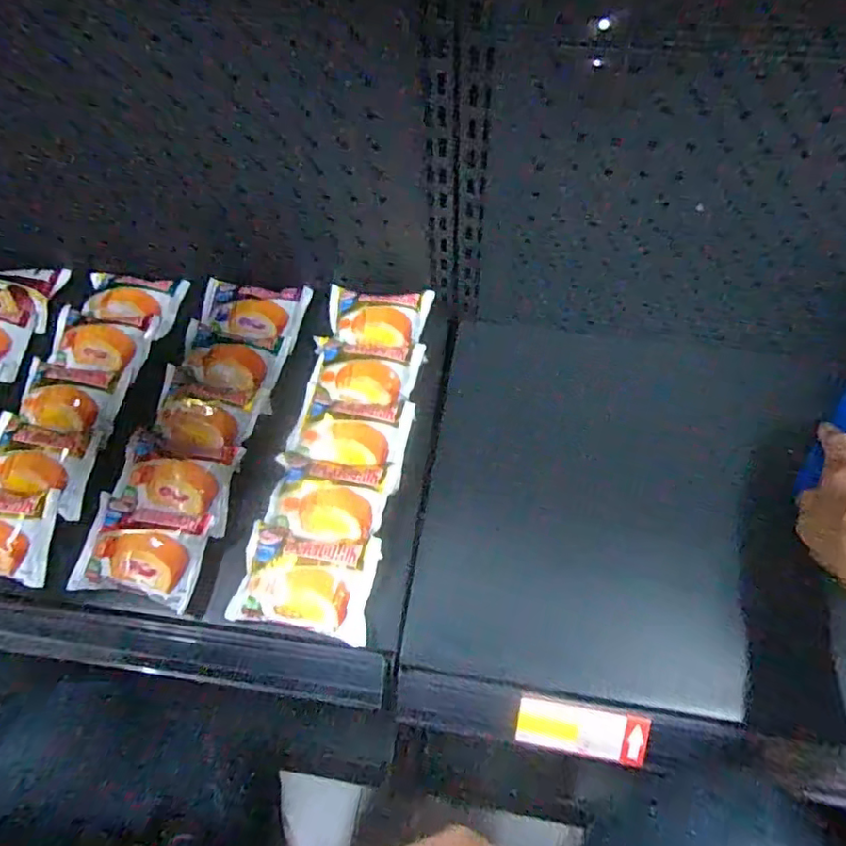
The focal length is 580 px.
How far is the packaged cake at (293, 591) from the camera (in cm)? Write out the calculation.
Opposite edges: (225, 609), (366, 634)
Real span ≈ 11.2 cm
Span in pixels = √((366 - 225)² + (634 - 609)²) = 143 px
Distance = focal length · real span / span in pixels = 580 · 11.2 / 143 = 45.4 cm
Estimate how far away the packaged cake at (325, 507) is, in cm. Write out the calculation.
Opposite edges: (270, 497), (381, 524)
Real span ≈ 9.4 cm
Span in pixels = √((381 - 270)² + (524 - 497)²) = 114 px
Distance = focal length · real span / span in pixels = 580 · 9.4 / 114 = 47.8 cm
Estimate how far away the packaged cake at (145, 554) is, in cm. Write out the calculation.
Opposite edges: (85, 541), (196, 583)
Real span ≈ 9.4 cm
Span in pixels = √((196 - 85)² + (583 - 541)²) = 119 px
Distance = focal length · real span / span in pixels = 580 · 9.4 / 119 = 45.8 cm
